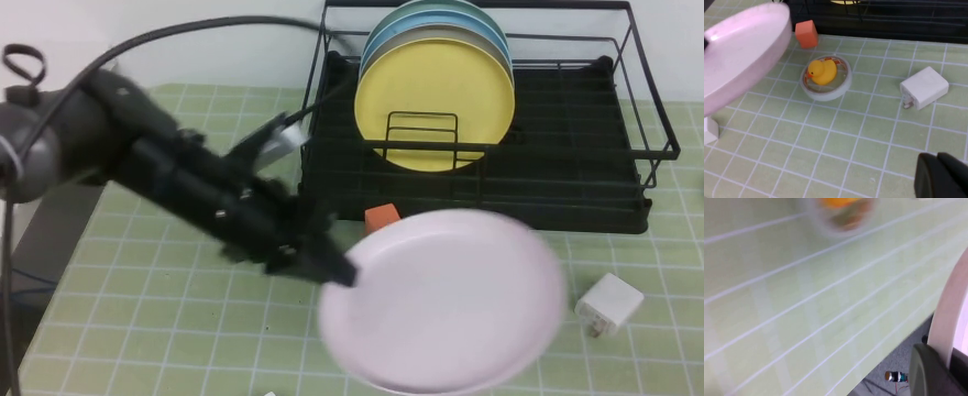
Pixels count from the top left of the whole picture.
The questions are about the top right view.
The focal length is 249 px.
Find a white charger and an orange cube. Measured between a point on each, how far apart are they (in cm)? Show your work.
White charger: at (925, 87), depth ≈ 36.2 cm
Orange cube: at (806, 34), depth ≈ 46.8 cm
Offset across the image ≈ 21.3 cm
Depth offset = 46.8 − 36.2 = 10.6 cm
Total distance = √(offset across the image² + depth offset²) = √(21.3² + 10.6²) = 23.8 cm
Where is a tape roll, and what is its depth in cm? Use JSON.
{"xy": [827, 96], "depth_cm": 41.4}
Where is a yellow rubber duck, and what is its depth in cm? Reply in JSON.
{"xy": [821, 71], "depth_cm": 41.4}
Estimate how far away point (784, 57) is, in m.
0.49
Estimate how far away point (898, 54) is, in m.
0.44
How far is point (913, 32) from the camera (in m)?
0.44
